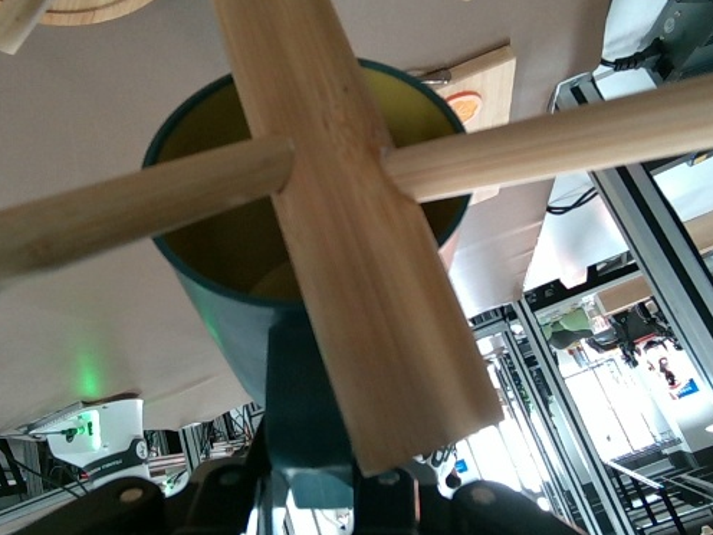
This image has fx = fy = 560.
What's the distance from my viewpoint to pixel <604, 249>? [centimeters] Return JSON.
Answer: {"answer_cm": 156.0}
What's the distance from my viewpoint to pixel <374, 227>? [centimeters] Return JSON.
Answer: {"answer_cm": 9.0}
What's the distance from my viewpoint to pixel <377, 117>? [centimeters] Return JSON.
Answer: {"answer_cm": 10.0}
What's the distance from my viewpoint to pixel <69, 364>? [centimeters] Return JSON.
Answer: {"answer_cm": 90.6}
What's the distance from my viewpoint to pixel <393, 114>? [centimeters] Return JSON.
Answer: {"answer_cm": 15.3}
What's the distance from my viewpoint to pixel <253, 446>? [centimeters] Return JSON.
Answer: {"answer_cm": 13.2}
